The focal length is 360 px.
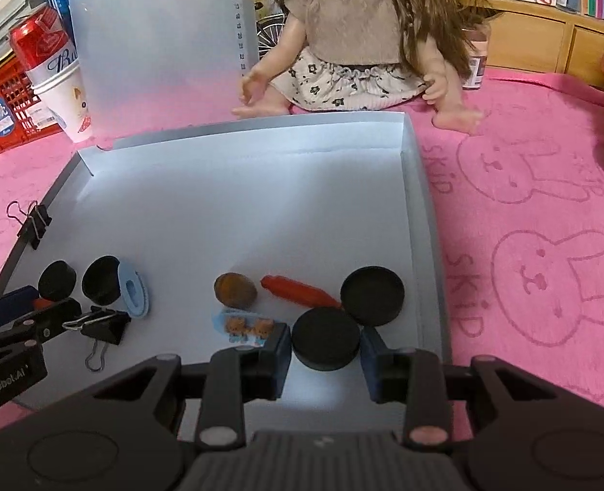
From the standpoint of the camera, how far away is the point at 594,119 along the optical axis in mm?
263

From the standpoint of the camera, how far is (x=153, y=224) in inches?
9.81

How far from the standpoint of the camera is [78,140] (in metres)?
0.379

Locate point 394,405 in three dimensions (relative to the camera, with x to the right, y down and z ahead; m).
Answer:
(0.042, 0.075, 0.153)

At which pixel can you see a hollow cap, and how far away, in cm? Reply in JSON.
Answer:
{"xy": [102, 280], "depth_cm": 21.4}

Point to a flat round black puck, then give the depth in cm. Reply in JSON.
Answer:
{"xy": [325, 338], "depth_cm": 16.4}

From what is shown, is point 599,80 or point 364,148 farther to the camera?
point 599,80

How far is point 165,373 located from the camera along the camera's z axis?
0.079m

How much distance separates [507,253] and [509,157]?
0.324ft

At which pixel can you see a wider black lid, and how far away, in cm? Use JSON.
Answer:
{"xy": [371, 295], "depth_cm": 18.3}

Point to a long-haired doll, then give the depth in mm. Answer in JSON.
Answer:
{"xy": [353, 36], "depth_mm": 271}

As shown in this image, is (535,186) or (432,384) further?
(535,186)

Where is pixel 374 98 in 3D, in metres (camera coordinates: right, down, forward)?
(0.065, -0.134, 0.304)

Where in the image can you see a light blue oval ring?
(135,294)

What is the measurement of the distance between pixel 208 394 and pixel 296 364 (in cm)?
10.7

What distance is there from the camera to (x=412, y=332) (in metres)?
0.173

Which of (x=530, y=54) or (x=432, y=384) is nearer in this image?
(x=432, y=384)

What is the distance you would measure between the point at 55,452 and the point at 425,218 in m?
0.185

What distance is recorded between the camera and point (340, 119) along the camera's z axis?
9.83 inches

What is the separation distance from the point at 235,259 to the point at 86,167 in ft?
0.686

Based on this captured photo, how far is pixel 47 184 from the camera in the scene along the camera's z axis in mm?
334

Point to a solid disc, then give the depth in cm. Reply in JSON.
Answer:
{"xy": [56, 280], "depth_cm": 22.1}

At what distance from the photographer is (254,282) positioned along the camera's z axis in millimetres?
206
